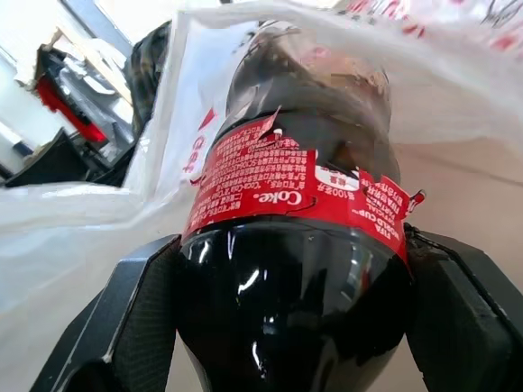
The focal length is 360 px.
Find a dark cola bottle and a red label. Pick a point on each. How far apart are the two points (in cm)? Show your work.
Dark cola bottle: at (293, 293), depth: about 6.8 cm
Red label: at (253, 176), depth: about 7.9 cm
Gap across the image: about 2.5 cm
Depth gap = 7.9 - 6.8 = 1.1 cm
Straight-line distance = sqrt(gap across the image^2 + depth gap^2) = sqrt(2.5^2 + 1.1^2) = 2.7 cm
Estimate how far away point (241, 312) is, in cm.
7.0
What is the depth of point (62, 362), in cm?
5.8
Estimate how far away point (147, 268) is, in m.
0.073
